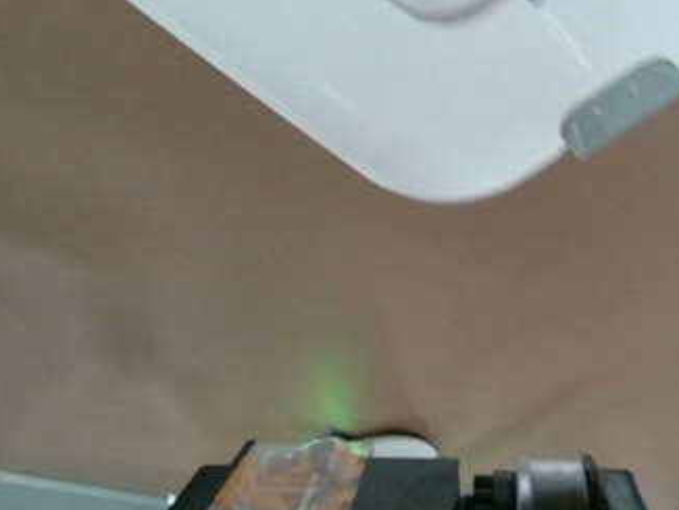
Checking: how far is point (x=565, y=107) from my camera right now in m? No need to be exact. 0.37m
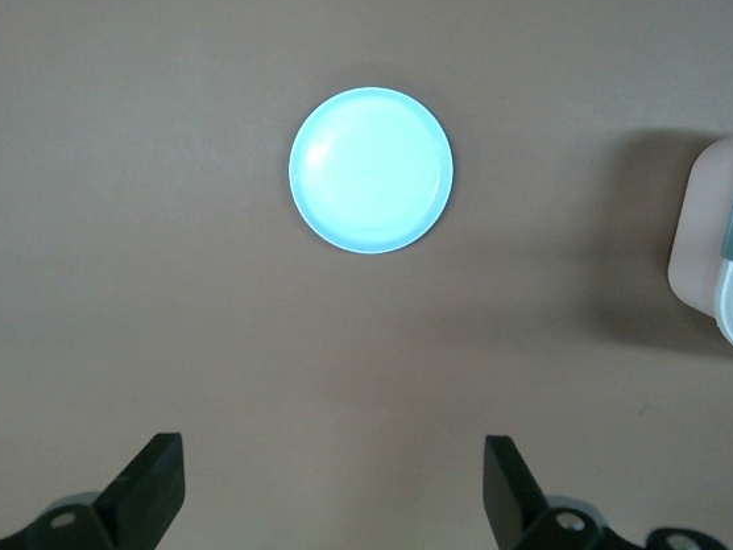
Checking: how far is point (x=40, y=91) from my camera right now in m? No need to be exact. 0.59m
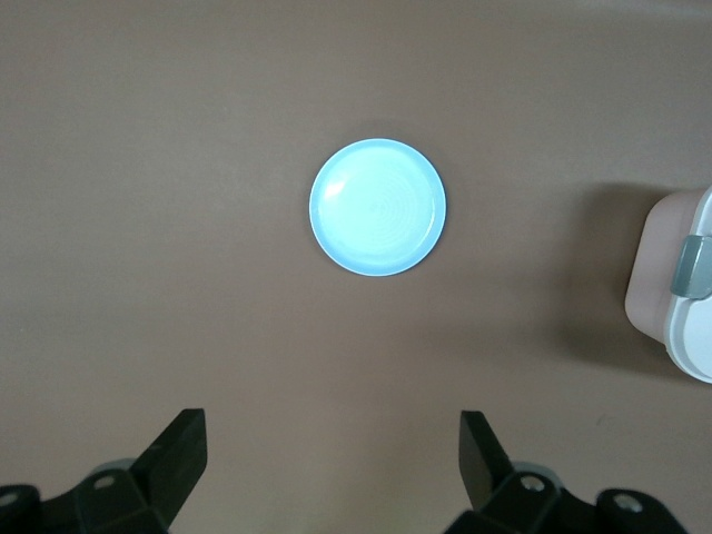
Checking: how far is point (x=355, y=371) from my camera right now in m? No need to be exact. 0.64m
